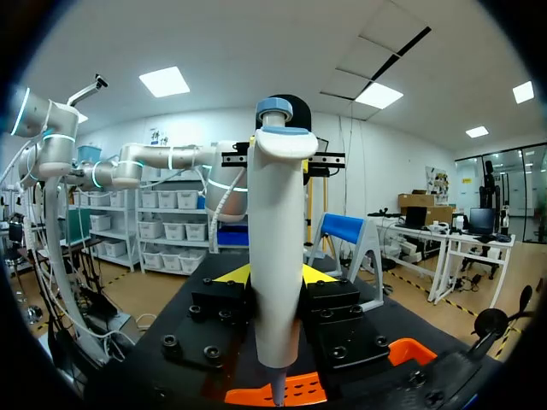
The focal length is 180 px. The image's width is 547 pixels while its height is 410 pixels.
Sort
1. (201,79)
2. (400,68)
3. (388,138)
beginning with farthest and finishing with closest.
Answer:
(388,138) → (201,79) → (400,68)

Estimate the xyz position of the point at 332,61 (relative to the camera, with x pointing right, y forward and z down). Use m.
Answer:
(0.626, 1.519, -1.553)

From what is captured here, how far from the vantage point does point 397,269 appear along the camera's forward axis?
2235 millimetres

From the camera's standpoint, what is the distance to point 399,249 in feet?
7.998

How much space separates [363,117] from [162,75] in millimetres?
3346

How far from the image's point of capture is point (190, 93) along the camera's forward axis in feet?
6.898

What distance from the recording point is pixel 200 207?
2.151m

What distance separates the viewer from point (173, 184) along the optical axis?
2.449m

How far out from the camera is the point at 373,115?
108.45 inches

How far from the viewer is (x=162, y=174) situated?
2.054m

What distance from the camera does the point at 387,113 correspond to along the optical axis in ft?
8.321

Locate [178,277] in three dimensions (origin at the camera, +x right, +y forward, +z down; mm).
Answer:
(-1384, 2084, 1080)

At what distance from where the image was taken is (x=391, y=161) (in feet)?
9.978

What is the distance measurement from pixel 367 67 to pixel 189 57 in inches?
80.18

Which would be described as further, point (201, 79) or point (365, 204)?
point (365, 204)

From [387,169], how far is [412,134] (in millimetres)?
1409

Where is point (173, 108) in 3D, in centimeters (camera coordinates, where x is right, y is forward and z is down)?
(-177.2, 244.1, -156.5)

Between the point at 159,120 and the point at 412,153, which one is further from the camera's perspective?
the point at 412,153

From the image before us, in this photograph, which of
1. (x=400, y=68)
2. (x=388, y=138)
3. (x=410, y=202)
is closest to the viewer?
(x=400, y=68)

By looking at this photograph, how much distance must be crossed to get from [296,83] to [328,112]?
3.371 ft

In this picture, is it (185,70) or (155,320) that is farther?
(185,70)

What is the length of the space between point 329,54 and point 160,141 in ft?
9.382

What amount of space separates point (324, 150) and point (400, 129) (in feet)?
8.324
